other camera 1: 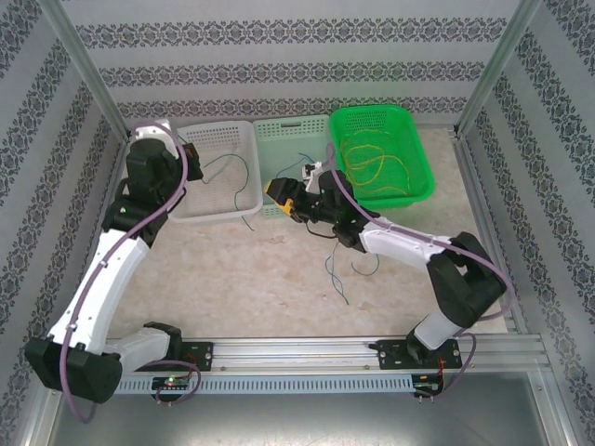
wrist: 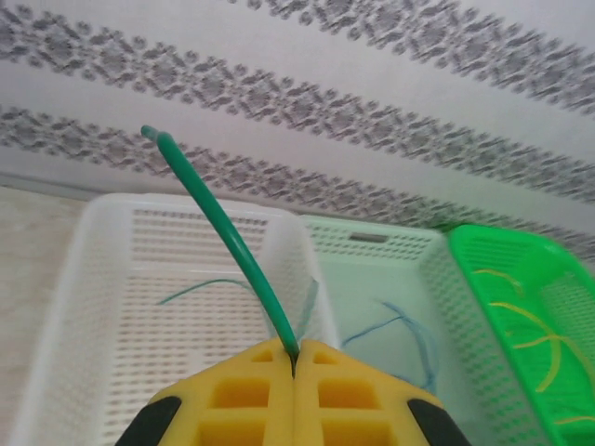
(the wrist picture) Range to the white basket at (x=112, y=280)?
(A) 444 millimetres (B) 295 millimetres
(A)

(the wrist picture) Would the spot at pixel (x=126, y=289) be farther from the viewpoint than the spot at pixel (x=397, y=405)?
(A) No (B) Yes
(B)

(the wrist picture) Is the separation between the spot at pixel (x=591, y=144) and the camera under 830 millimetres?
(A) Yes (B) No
(A)

